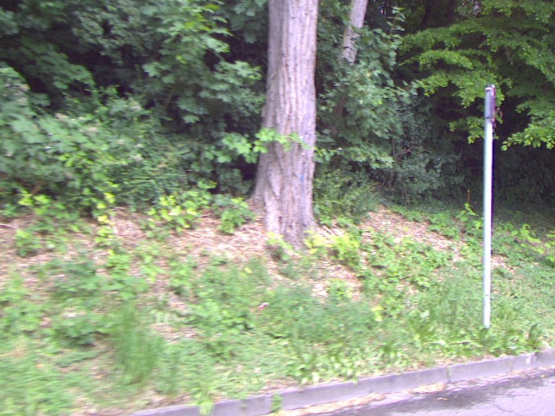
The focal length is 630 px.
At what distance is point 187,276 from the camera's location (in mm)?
6257

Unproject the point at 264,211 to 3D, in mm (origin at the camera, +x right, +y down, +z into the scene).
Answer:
(-163, 38, 7566)

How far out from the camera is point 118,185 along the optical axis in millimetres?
7327

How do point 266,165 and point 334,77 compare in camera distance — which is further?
point 334,77

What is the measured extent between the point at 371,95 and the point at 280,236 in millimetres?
2280

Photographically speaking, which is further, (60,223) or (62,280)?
(60,223)

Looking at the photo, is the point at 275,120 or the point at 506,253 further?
the point at 506,253

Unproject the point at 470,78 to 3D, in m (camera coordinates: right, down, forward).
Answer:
(3.29, -2.13, 11.01)

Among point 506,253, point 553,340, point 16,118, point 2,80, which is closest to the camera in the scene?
point 16,118

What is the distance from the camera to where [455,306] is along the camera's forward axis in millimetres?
7211

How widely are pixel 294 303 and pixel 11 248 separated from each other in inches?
111

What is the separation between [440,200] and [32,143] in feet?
27.0

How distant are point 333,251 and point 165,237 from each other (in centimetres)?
208

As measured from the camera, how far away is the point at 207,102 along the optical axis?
7.71 metres

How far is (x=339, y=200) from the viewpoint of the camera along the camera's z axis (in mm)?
9067

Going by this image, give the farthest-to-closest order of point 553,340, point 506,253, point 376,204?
point 376,204
point 506,253
point 553,340

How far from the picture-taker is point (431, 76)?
10661 millimetres

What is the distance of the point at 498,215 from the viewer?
1281 centimetres

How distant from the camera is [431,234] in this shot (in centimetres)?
984

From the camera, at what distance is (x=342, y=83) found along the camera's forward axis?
340 inches

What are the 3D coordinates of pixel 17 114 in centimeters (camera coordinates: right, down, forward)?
(-264, -91, 625)

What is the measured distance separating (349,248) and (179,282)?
2474mm

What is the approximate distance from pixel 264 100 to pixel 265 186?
1007 millimetres
